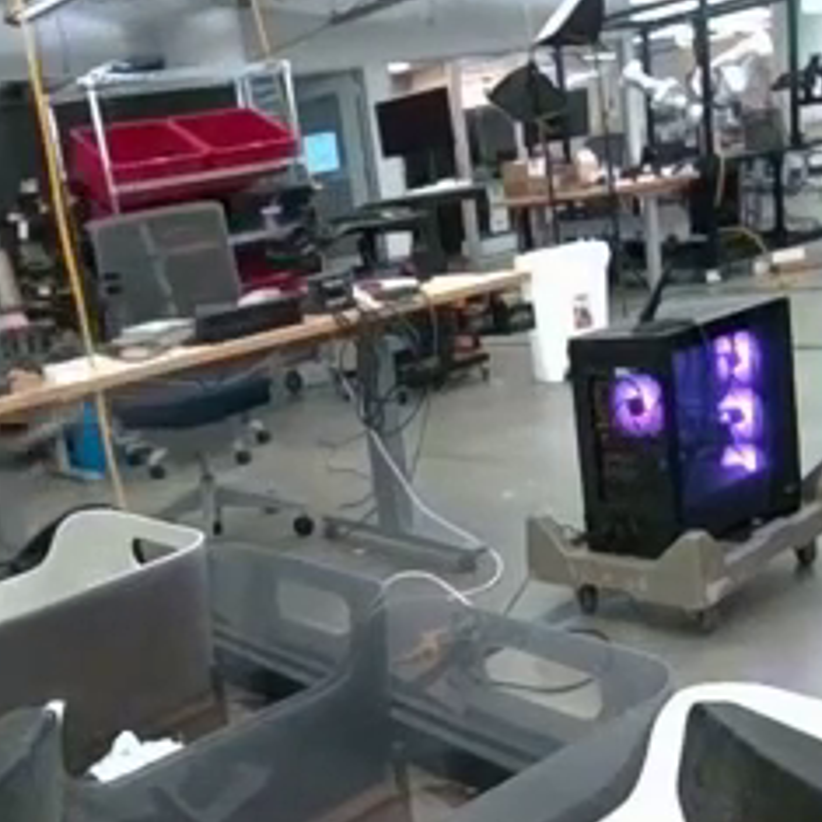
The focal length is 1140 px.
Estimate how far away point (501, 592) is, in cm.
253.6
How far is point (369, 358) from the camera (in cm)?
275.9
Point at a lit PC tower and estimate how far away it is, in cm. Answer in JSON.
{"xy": [704, 414], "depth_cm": 228.1}
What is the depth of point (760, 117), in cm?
445.8
